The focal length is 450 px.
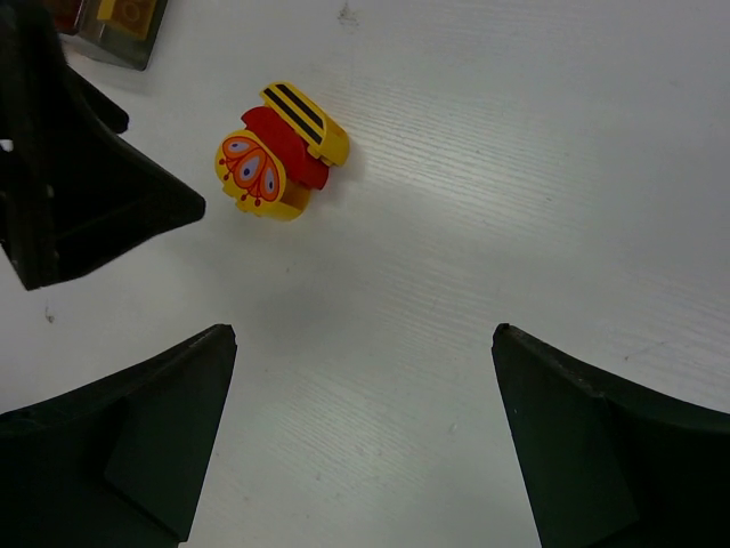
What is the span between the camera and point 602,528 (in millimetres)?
80

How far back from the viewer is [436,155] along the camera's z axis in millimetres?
270

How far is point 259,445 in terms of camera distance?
301 mm

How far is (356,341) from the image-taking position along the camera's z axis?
280mm

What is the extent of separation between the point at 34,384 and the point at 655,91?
51.2 centimetres

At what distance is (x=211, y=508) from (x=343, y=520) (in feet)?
0.34

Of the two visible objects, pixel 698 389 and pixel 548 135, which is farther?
pixel 548 135

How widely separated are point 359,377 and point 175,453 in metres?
0.18

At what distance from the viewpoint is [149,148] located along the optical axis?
0.36m

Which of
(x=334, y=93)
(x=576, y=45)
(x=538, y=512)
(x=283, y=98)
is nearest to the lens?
(x=538, y=512)

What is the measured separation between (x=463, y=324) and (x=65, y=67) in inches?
8.33

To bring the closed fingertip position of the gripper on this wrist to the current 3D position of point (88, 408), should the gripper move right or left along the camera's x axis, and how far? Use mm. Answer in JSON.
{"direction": "left", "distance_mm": 49}

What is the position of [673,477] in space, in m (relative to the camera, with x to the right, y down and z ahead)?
(0.043, 0.028, 0.061)

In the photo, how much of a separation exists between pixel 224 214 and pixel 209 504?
20.6cm

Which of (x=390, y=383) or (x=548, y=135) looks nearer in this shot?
(x=548, y=135)

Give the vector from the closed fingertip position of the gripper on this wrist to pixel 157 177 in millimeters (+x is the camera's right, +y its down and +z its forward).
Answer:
(-87, -61, 42)

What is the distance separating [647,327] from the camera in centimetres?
22.0

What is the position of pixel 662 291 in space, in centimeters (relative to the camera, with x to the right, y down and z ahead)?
(14.8, 1.0, 21.9)

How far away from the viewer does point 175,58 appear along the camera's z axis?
361 millimetres

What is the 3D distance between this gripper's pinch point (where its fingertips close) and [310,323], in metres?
0.15

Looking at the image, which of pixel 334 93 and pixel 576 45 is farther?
pixel 334 93

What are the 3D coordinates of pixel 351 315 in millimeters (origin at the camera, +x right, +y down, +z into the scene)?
(-6, 27, 282)

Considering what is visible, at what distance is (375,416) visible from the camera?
271 millimetres

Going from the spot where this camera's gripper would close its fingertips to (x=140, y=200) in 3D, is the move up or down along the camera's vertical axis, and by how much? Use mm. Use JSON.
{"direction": "up", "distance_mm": 52}

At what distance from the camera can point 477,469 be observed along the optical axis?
0.25 m

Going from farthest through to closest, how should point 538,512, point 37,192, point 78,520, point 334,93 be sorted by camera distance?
1. point 334,93
2. point 37,192
3. point 538,512
4. point 78,520

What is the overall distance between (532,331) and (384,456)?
11.3 cm
